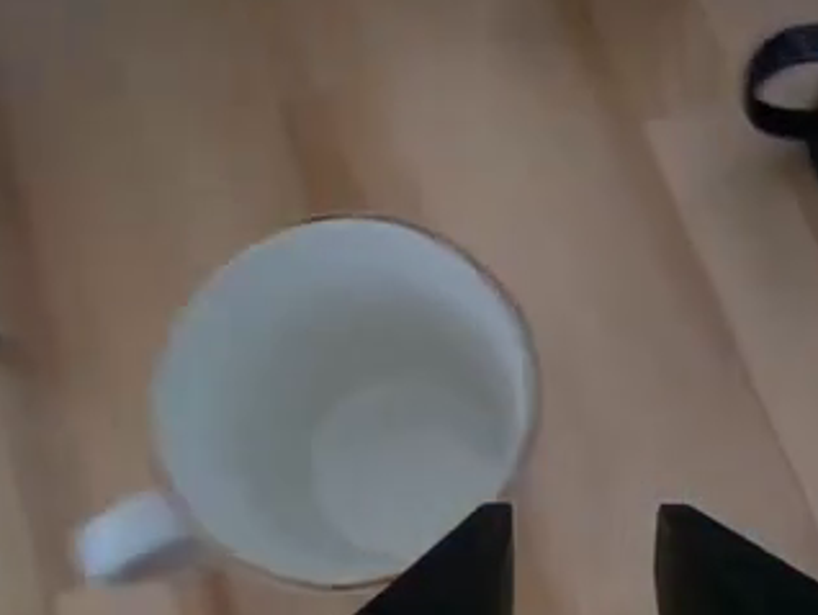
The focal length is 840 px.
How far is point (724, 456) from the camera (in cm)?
31.0
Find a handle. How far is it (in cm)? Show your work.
Pixel: (137, 541)
Edge pixels: (119, 502), (147, 577)
Size in the image = sqrt((147 - 119)^2 + (577 - 502)^2) = 80 px
True size ≈ 2.1 cm
Distance = focal length * true size / size in the image = 840 * 2.1 / 80 = 22.1 cm
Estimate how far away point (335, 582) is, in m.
0.186
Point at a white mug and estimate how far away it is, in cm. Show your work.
Pixel: (371, 346)
Edge pixels: (153, 398), (534, 407)
Size in the image = sqrt((534 - 153)^2 + (407 - 398)^2) = 381 px
True size ≈ 9.0 cm
Distance = focal length * true size / size in the image = 840 * 9.0 / 381 = 19.8 cm
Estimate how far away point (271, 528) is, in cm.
19.4
